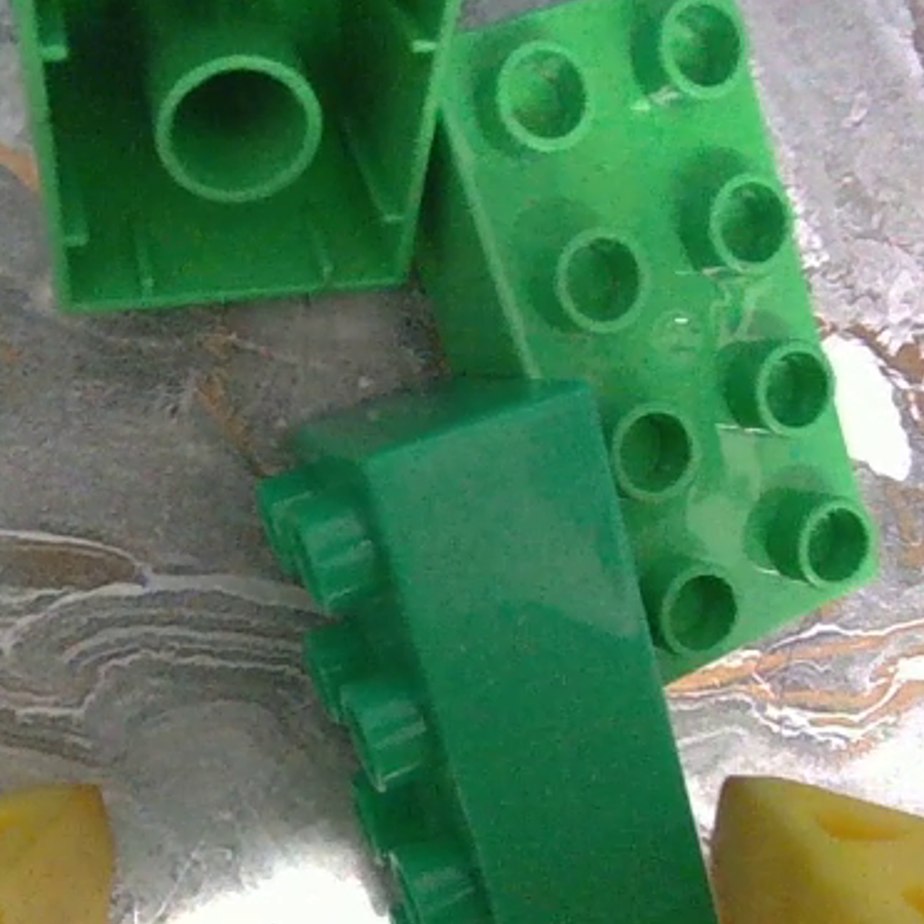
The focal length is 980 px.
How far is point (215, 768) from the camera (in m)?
0.10
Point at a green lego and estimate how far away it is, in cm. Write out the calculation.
Location: (444, 516)
Edge pixels: (360, 777), (666, 705)
Span in pixels = sqrt((666 - 360)^2 + (777 - 705)^2) = 314 px
Actual span ≈ 2.5 cm
Depth = focal length * actual span / span in pixels = 980 * 2.5 / 314 = 7.8 cm
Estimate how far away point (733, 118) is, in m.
0.09
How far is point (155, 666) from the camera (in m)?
0.10
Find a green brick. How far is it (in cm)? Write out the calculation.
Location: (606, 227)
Edge pixels: (546, 11), (713, 655)
Span in pixels = sqrt((713 - 546)^2 + (655 - 11)^2) = 665 px
Actual span ≈ 6.0 cm
Depth = focal length * actual span / span in pixels = 980 * 6.0 / 665 = 8.8 cm
